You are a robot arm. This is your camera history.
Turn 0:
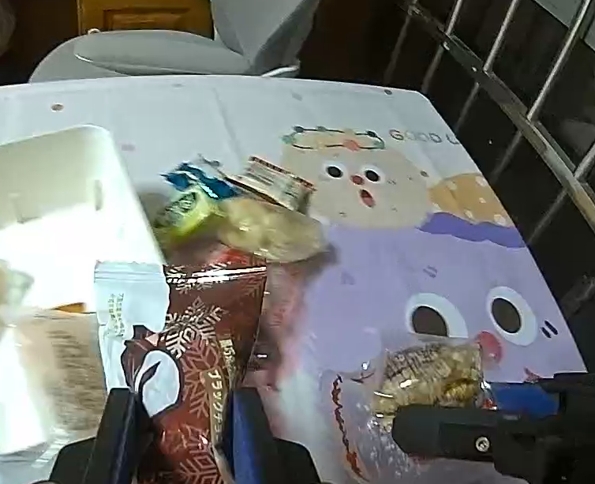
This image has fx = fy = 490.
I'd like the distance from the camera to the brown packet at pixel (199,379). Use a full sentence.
The depth of the brown packet at pixel (199,379) is 11.5 centimeters.

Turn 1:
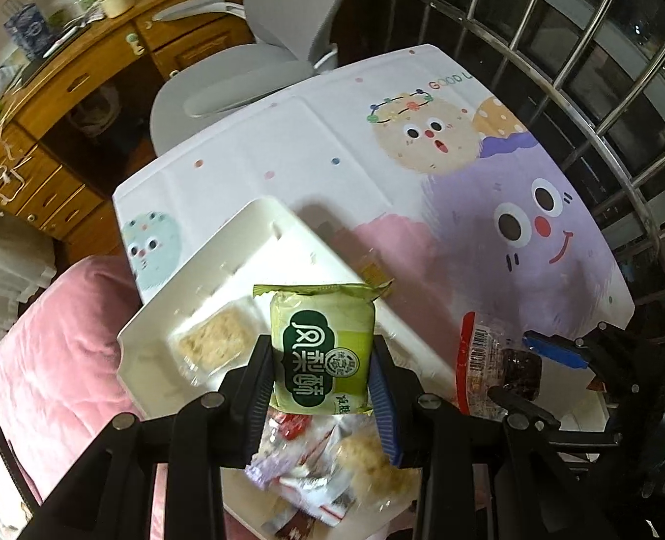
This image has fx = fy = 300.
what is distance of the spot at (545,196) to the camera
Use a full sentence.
Along the camera's viewing axis, the spot at (545,196) is 38.0 centimeters out.

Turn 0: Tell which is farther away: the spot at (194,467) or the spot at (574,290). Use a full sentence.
Between the spot at (574,290) and the spot at (194,467), the one that lies farther from the camera is the spot at (574,290).

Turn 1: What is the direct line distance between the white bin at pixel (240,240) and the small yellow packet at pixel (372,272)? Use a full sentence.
A string stretched from the white bin at pixel (240,240) to the small yellow packet at pixel (372,272) would measure 14.8 centimeters.

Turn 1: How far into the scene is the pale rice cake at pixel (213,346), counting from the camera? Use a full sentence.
The range from the camera to the pale rice cake at pixel (213,346) is 29.9 centimeters.

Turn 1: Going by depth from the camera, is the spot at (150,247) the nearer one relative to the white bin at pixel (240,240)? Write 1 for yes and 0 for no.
0

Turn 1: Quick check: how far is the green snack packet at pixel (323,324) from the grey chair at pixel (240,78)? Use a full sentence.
The grey chair at pixel (240,78) lies at a distance from the green snack packet at pixel (323,324) of about 47.6 centimeters.

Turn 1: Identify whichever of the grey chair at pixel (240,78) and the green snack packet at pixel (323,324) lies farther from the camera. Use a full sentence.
Ranking the grey chair at pixel (240,78) and the green snack packet at pixel (323,324) by depth, the farther comes out as the grey chair.

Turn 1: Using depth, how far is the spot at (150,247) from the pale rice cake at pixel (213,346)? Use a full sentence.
From the spot at (150,247) to the pale rice cake at pixel (213,346) it is 17.6 centimeters.

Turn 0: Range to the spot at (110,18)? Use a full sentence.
The picture puts the spot at (110,18) at a depth of 105.2 centimeters.

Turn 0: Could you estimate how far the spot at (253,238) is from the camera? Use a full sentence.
The distance between the lens and the spot at (253,238) is 38.1 centimeters.

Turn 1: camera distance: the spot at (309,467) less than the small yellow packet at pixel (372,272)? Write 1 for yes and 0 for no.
1

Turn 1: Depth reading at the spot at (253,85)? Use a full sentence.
From the lens, the spot at (253,85) is about 41.4 centimeters away.

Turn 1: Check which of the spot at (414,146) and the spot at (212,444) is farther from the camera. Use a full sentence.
Between the spot at (212,444) and the spot at (414,146), the one that lies farther from the camera is the spot at (414,146).

